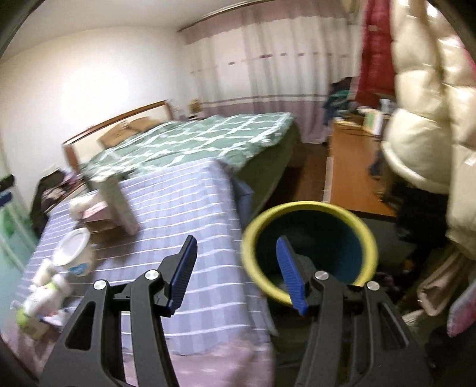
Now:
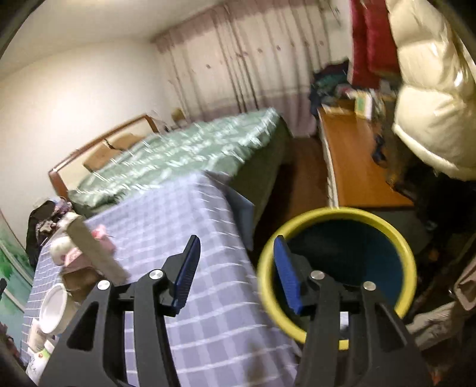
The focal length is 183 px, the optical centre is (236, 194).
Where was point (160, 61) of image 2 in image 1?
[184, 52]
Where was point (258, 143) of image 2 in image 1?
[268, 142]
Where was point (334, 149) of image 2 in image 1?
[337, 159]
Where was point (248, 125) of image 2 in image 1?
[261, 124]
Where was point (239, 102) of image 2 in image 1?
[256, 102]
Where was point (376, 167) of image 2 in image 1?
[370, 179]
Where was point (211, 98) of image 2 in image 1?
[230, 94]
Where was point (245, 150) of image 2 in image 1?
[255, 147]
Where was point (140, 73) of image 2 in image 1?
[164, 61]
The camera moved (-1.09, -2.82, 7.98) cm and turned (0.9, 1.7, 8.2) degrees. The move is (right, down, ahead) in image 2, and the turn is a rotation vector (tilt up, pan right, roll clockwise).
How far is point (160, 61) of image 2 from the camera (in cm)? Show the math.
Same point in image 1: (184, 52)
Lens distortion: too large to triangulate
Estimated depth ≈ 261.8 cm
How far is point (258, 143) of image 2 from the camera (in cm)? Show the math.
Same point in image 1: (268, 142)
Lens distortion: small
With the camera's turn undone = (268, 142) rotated by (-0.9, -1.7, -8.2) degrees = (255, 142)
Disparity in x = 255 - 258 = -3 px, too small to triangulate
Estimated depth ≈ 114.0 cm
